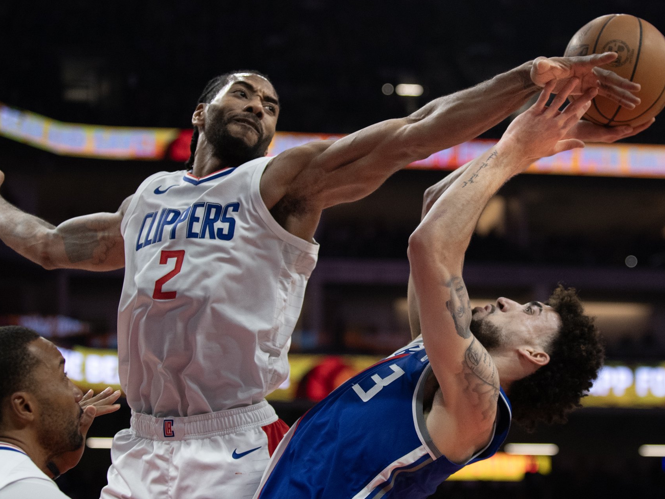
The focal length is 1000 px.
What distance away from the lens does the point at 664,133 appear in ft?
81.4

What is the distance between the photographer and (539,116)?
10.5 ft

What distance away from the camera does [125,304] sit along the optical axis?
3.60 m

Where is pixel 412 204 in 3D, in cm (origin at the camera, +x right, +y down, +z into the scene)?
(211, -120, 2657)

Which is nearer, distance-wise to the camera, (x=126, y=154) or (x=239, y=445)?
(x=239, y=445)

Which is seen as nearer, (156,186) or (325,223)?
(156,186)

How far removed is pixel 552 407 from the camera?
3208 mm

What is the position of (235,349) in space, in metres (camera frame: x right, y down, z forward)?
(-0.34, 0.35, 3.44)

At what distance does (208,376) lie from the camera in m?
3.43

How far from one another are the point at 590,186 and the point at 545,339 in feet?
76.1

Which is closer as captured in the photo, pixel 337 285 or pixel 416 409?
pixel 416 409

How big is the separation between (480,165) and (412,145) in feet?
1.35

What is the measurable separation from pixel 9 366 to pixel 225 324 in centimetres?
82

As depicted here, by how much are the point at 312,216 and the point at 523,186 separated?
22.7m

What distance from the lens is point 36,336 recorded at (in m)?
2.92

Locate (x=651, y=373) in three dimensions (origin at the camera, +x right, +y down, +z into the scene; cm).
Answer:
(662, 259, 2098)

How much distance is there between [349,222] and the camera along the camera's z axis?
2648 centimetres

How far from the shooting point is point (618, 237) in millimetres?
28021

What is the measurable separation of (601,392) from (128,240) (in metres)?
18.2

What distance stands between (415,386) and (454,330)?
0.30m

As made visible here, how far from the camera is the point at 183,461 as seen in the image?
3.33 metres

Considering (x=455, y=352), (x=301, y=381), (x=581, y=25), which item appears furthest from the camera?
(x=581, y=25)

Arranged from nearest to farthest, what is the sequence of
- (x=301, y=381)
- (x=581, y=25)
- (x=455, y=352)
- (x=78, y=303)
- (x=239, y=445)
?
1. (x=455, y=352)
2. (x=239, y=445)
3. (x=301, y=381)
4. (x=78, y=303)
5. (x=581, y=25)
